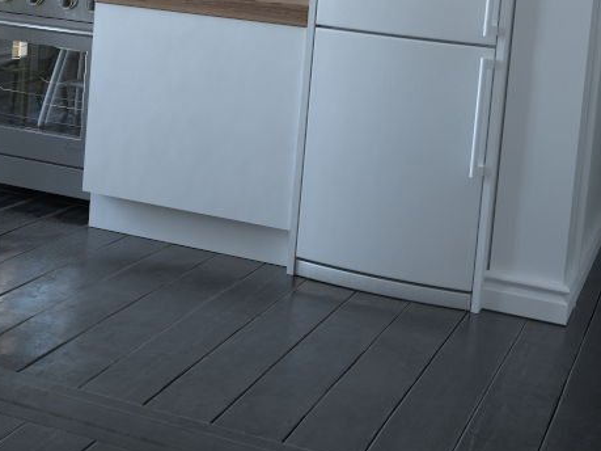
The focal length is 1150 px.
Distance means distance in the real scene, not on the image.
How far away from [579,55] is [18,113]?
6.82 feet

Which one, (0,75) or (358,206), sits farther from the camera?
(0,75)

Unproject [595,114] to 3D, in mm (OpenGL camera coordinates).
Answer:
(918, 345, -3632)

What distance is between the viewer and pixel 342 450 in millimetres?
2678

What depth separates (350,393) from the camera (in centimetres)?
297

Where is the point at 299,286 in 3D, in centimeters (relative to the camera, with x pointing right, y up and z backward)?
(-1, -19, -373)

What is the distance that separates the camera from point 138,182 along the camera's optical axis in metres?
3.97

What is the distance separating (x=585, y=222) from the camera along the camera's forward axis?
160 inches

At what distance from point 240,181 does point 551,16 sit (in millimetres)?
1139

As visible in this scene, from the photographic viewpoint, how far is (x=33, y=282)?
3.53 meters

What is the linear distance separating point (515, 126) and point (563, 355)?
0.68 meters

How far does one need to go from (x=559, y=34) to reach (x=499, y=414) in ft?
3.82

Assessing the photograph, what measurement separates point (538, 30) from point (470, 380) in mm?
1061

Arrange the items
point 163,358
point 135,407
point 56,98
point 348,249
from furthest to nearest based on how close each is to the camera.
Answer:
point 56,98
point 348,249
point 163,358
point 135,407

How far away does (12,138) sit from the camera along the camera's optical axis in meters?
4.33

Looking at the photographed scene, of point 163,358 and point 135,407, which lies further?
point 163,358

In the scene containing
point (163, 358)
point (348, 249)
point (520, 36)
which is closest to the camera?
point (163, 358)

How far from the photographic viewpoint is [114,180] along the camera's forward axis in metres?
4.00

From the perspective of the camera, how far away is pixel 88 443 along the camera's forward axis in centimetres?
258

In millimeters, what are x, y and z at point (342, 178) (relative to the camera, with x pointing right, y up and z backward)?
(132, 148, -3683)

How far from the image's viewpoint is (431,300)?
3676 mm

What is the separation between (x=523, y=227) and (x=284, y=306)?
765mm
